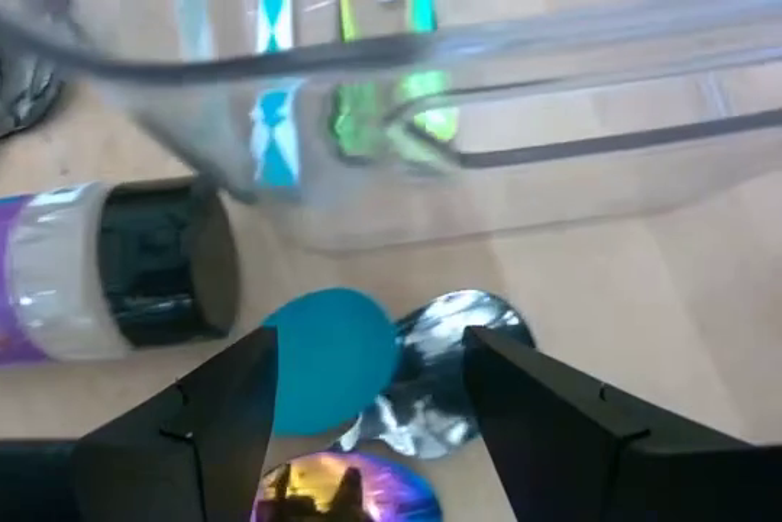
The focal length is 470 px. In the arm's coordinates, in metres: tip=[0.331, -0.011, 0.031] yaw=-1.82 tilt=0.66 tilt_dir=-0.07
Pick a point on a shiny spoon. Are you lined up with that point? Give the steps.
Shiny spoon: at (440, 337)
Spot straight below the gripper: (371, 347)
Error right in the image ≈ 0.018 m
Error up in the image ≈ 0.003 m
Image right, in the arm's axes = (cos(yaw), sin(yaw)) = (cos(-1.82), sin(-1.82)) = (-0.247, -0.969)
Image up, in the arm's axes = (-sin(yaw), cos(yaw)) = (0.969, -0.247)
Move = error right × image right + error up × image up = 0.018 × (-0.247, -0.969) + 0.003 × (0.969, -0.247) = (-0.002, -0.018) m
Target = tip + move = (0.331, -0.011) + (-0.002, -0.018) = (0.329, -0.029) m
Length of the move = √((-0.002)² + (-0.018)²) = 0.018 m
Lined up (within 0.02 m)? 0.018 < 0.02, so yes
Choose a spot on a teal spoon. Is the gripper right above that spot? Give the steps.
Teal spoon: at (325, 379)
Spot straight below the gripper: (371, 347)
Error right in the image ≈ -0.012 m
Error up in the image ≈ -0.008 m
Image right, in the arm's axes = (cos(yaw), sin(yaw)) = (cos(-1.82), sin(-1.82)) = (-0.247, -0.969)
Image up, in the arm's axes = (-sin(yaw), cos(yaw)) = (0.969, -0.247)
Move = error right × image right + error up × image up = -0.012 × (-0.247, -0.969) + (-0.008) × (0.969, -0.247) = (-0.005, 0.014) m
Target = tip + move = (0.331, -0.011) + (-0.005, 0.014) = (0.326, 0.003) m
Length of the move = √((-0.005)² + 0.014²) = 0.015 m
Lined up (within 0.02 m)? 0.015 < 0.02, so yes
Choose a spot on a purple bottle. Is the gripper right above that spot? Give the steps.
Purple bottle: at (31, 290)
Spot straight below the gripper: (371, 347)
Error right in the image ≈ -0.076 m
Error up in the image ≈ 0.011 m
Image right, in the arm's axes = (cos(yaw), sin(yaw)) = (cos(-1.82), sin(-1.82)) = (-0.247, -0.969)
Image up, in the arm's axes = (-sin(yaw), cos(yaw)) = (0.969, -0.247)
Move = error right × image right + error up × image up = -0.076 × (-0.247, -0.969) + 0.011 × (0.969, -0.247) = (0.029, 0.071) m
Target = tip + move = (0.331, -0.011) + (0.029, 0.071) = (0.360, 0.060) m
Length of the move = √(0.029² + 0.071²) = 0.077 m
Lined up (within 0.02 m)? 0.077 ≥ 0.02, so no
